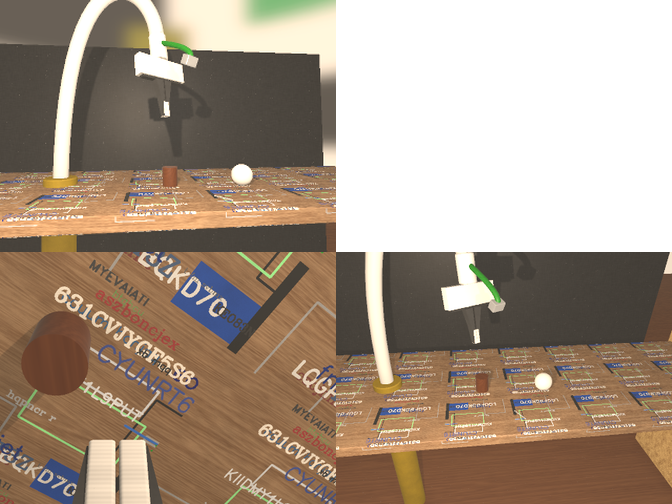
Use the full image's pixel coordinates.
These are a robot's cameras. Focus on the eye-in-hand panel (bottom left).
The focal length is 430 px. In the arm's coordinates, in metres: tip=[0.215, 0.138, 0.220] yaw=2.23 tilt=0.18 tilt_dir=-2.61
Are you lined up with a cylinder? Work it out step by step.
Cylinder: pixel (57, 354)
Spot straight below the gripper: (111, 305)
Gap right in the picture ≈ -0.033 m
Gap up in the picture ≈ -0.017 m
Picture right, in the arm's axes = (cos(yaw), sin(yaw)) = (cos(2.23), sin(2.23)) = (-0.612, 0.790)
Picture up, in the arm's axes = (-sin(yaw), cos(yaw)) = (-0.790, -0.612)
Move = gap right × picture right + gap up × picture up = -0.033 × (-0.612, 0.790) + (-0.017) × (-0.790, -0.612) = (0.034, -0.016) m
Goal = tip + move = (0.215, 0.138) + (0.034, -0.016) = (0.249, 0.122) m
Distance to move = √(0.034² + (-0.016)²) = 0.038 m
Lined up (within 0.02 m)? 0.038 ≥ 0.02, so no
